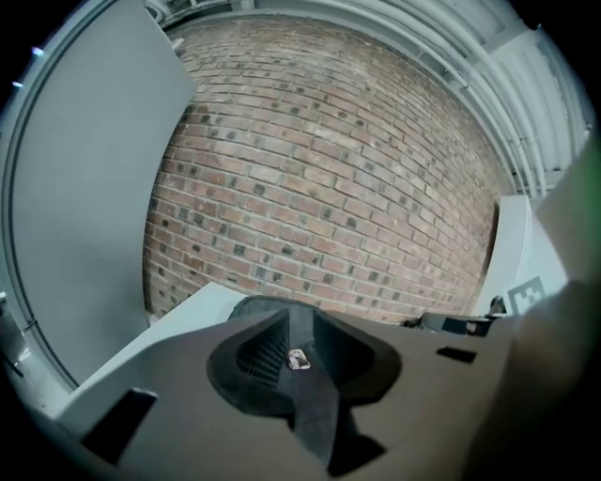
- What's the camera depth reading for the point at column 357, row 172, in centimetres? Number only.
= 49.6
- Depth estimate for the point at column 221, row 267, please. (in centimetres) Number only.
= 51.9
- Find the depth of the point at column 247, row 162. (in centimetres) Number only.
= 46.9
